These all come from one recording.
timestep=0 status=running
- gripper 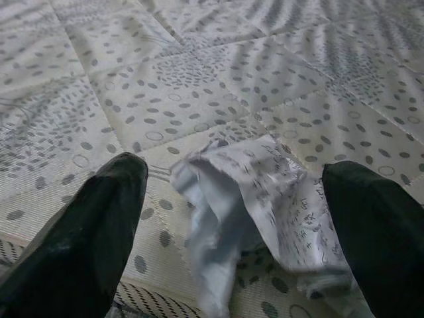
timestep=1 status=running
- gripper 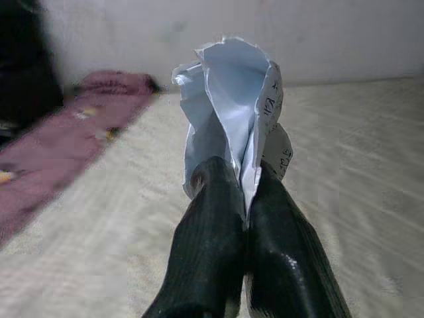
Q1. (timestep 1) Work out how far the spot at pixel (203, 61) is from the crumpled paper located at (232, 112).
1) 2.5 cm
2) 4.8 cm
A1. 1

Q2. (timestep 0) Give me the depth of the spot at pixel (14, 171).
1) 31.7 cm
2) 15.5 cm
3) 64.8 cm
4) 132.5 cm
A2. 2

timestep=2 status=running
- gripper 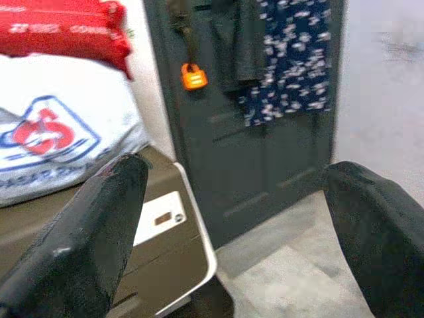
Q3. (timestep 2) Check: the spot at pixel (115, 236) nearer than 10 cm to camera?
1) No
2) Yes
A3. 2

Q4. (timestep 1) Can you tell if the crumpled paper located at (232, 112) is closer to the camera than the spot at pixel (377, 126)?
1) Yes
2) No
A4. 1

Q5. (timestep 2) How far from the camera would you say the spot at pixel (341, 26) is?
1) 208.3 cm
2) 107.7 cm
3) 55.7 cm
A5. 2

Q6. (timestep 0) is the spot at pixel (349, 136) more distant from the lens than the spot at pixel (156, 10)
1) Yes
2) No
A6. 2

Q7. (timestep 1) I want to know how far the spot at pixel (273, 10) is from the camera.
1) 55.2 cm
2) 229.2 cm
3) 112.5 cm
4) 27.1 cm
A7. 3

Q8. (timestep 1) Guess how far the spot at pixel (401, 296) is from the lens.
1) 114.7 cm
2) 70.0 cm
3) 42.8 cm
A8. 3

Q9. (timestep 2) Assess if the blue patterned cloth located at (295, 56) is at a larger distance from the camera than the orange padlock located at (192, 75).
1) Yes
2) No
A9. 1

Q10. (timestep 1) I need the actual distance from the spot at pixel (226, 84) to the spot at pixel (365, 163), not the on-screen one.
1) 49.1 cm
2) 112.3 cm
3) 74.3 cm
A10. 3

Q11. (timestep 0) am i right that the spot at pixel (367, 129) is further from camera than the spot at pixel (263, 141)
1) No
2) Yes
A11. 2

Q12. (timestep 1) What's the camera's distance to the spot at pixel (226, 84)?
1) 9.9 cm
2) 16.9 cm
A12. 1

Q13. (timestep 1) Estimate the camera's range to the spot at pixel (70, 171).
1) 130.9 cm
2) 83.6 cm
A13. 2

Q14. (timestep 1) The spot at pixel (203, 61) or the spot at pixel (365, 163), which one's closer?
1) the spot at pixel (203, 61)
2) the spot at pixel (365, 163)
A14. 1

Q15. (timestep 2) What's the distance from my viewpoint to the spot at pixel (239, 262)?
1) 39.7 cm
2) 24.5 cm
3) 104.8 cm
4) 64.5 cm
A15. 3

